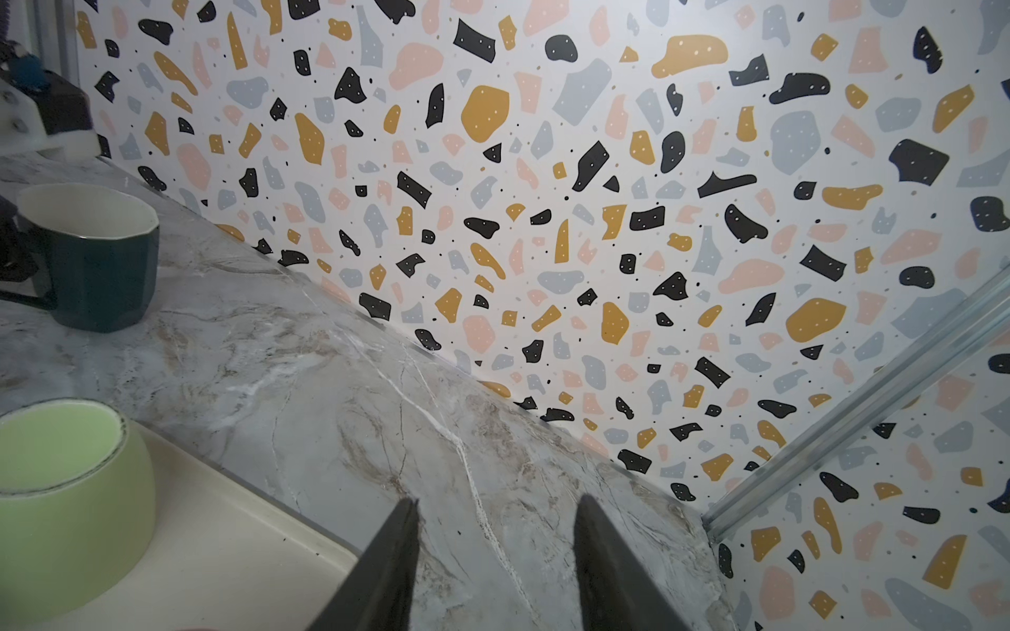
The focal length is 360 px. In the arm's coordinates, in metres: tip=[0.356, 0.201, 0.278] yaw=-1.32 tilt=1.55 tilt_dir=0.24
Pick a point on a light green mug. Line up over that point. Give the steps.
Light green mug: pixel (75, 461)
Going straight down, the gripper lands: below the image
Error right in the image ≈ -0.173 m
Error up in the image ≈ 0.075 m
Image right, in the arm's axes = (cos(yaw), sin(yaw)) = (cos(-1.32), sin(-1.32)) = (0.248, -0.969)
Image up, in the arm's axes = (-sin(yaw), cos(yaw)) = (0.969, 0.248)
Move = error right × image right + error up × image up = -0.173 × (0.248, -0.969) + 0.075 × (0.969, 0.248) = (0.030, 0.186) m
New position = tip + move = (0.356, 0.201) + (0.030, 0.186) = (0.386, 0.387) m
Distance to move = √(0.030² + 0.186²) = 0.188 m
Lined up already (within 0.02 m)? 0.188 ≥ 0.02, so no
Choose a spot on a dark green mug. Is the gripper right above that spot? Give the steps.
Dark green mug: pixel (79, 237)
Going straight down, the gripper lands: below the image
Error right in the image ≈ -0.301 m
Error up in the image ≈ 0.223 m
Image right, in the arm's axes = (cos(yaw), sin(yaw)) = (cos(-1.32), sin(-1.32)) = (0.248, -0.969)
Image up, in the arm's axes = (-sin(yaw), cos(yaw)) = (0.969, 0.248)
Move = error right × image right + error up × image up = -0.301 × (0.248, -0.969) + 0.223 × (0.969, 0.248) = (0.141, 0.347) m
New position = tip + move = (0.356, 0.201) + (0.141, 0.347) = (0.497, 0.548) m
Distance to move = √(0.141² + 0.347²) = 0.375 m
Lined up (within 0.02 m)? 0.375 ≥ 0.02, so no
